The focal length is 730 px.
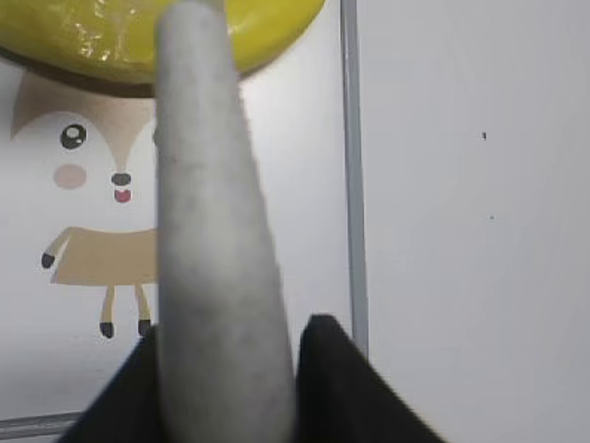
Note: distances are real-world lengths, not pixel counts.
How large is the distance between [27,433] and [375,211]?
18.4 cm

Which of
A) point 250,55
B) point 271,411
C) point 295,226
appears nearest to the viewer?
point 271,411

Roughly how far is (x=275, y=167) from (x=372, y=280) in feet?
0.23

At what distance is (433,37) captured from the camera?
13.91 inches

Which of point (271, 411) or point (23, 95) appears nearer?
point (271, 411)

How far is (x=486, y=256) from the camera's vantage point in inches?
14.25

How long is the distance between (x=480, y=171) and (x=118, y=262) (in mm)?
179

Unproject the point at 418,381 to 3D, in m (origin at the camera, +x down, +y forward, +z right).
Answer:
(0.076, 0.353, 0.059)

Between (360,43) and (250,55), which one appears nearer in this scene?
(250,55)

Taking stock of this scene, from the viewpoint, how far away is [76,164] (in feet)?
1.02

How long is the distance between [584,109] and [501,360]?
0.430 feet

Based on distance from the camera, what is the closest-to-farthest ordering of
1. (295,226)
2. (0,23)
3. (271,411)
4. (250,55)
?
1. (271,411)
2. (0,23)
3. (250,55)
4. (295,226)

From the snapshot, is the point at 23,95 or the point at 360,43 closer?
the point at 23,95

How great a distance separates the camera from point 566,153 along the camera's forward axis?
372mm

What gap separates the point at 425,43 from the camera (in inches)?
13.88

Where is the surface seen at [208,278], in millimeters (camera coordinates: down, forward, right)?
(8, 96, -11)

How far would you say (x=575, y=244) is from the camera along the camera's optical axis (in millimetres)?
373

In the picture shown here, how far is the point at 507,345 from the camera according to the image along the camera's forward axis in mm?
364

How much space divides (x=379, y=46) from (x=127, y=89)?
12.0 centimetres

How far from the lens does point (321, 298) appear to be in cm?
33.6

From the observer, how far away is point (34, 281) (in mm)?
306

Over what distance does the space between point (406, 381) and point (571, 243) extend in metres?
0.11

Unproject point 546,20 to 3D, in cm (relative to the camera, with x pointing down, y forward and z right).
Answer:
(-9.9, 36.7, 12.2)
